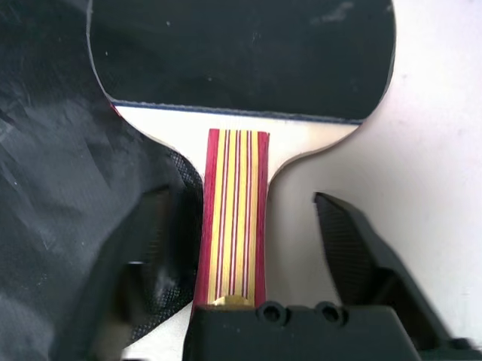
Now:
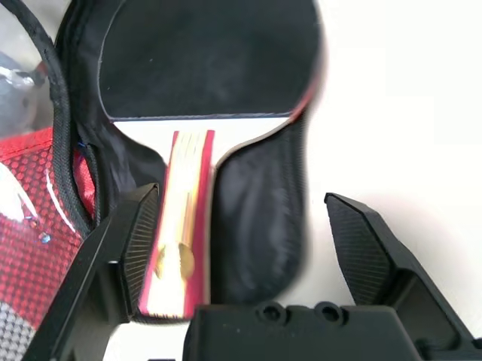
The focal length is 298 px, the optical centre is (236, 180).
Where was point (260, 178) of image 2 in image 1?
[138, 176]
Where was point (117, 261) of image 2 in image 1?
on the gripper
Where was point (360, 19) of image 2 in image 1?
out of view
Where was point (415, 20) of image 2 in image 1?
out of view
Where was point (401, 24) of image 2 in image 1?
out of view
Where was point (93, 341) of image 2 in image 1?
on the gripper
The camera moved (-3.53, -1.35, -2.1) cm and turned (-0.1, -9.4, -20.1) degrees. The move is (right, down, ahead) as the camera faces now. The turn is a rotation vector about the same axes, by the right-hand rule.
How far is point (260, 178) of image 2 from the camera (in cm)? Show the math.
In image 1: (138, 176)
Lens distortion: small
Corrected for the turn = (138, 176) rotated by (0.1, 9.4, 20.1) degrees = (196, 152)
Shift in x = 196 − 260 = -64 px
Pixels from centre = 196 − 236 = -40 px
Depth = (focal length × move right − pixels from centre × move ahead) / shift = (298 × (-3.53) − (-40) × (-2.1)) / (-64) = (-1051.94 − 84) / (-64) = -1135.94 / (-64) = 17.7 cm
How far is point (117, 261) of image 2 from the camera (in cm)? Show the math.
In image 1: it moves with the camera, so can't triangulate
Depth by eye ≈ 7.9 cm
